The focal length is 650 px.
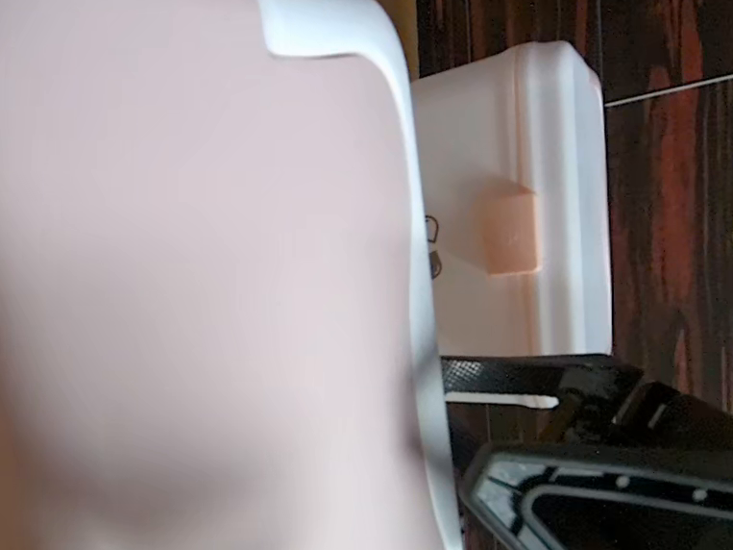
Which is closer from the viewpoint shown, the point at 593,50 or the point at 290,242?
the point at 290,242

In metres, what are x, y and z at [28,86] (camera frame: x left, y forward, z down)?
(0.041, 0.074, -0.022)

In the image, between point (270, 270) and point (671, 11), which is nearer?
point (270, 270)

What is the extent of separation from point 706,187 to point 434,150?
287 mm

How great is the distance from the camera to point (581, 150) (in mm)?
455

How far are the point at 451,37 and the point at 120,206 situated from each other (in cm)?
67.3

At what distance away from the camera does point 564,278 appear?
1.441 ft

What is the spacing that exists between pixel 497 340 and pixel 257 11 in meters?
0.354

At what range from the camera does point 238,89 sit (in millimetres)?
110

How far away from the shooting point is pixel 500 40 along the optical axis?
0.698 metres

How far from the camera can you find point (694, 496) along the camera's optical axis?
184mm

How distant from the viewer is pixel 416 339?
7.27 inches

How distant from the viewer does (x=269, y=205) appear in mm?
115

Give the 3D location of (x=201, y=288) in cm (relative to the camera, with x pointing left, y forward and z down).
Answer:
(2.5, 9.8, 0.2)

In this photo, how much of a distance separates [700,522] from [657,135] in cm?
50.6

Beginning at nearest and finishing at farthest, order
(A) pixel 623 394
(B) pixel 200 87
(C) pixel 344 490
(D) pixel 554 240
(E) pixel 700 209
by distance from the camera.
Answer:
(B) pixel 200 87, (C) pixel 344 490, (A) pixel 623 394, (D) pixel 554 240, (E) pixel 700 209

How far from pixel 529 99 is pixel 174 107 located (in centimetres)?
36.6

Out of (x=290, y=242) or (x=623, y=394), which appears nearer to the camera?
(x=290, y=242)

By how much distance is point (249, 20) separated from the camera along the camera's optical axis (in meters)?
0.116

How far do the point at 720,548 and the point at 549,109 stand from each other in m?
0.294

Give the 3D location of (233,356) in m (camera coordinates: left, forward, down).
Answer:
(0.022, 0.105, 0.013)

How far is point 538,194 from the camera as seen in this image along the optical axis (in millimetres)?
436

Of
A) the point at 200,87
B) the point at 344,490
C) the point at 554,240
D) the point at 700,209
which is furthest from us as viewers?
the point at 700,209
